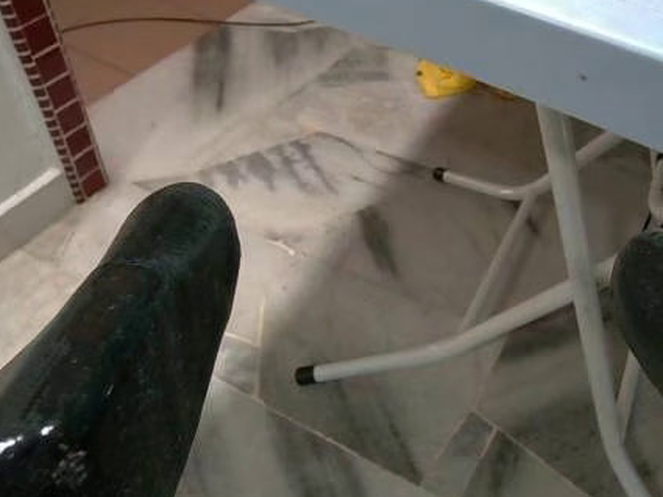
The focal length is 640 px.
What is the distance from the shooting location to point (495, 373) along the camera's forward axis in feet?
3.10

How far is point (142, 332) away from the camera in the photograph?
69 millimetres

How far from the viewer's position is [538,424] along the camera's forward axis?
0.90 m

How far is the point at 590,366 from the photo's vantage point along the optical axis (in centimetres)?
67.4

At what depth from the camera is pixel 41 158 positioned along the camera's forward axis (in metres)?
1.05

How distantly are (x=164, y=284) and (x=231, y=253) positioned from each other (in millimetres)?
26

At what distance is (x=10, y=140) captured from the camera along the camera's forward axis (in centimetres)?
99.3

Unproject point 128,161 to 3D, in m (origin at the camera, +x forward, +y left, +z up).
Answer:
(1.212, 0.373, 0.164)

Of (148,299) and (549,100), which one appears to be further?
(549,100)

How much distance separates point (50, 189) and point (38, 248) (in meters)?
0.10

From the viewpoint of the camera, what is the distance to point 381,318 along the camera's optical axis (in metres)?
1.00

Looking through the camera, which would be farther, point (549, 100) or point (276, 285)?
point (276, 285)

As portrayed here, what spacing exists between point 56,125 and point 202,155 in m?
0.27

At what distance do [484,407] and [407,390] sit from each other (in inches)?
4.42

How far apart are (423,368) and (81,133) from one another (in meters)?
0.66

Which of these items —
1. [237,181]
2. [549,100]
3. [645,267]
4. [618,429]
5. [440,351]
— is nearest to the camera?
[645,267]

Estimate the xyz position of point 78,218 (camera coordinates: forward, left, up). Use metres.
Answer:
(1.122, 0.425, 0.052)

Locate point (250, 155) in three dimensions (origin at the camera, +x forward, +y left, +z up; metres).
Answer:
(1.228, 0.153, 0.180)

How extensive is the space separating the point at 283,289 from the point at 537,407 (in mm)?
427

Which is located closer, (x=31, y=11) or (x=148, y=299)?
(x=148, y=299)

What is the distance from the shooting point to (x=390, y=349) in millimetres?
967

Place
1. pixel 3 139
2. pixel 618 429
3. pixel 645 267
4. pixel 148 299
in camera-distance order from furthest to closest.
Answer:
pixel 3 139 > pixel 618 429 > pixel 645 267 > pixel 148 299

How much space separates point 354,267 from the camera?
1061mm
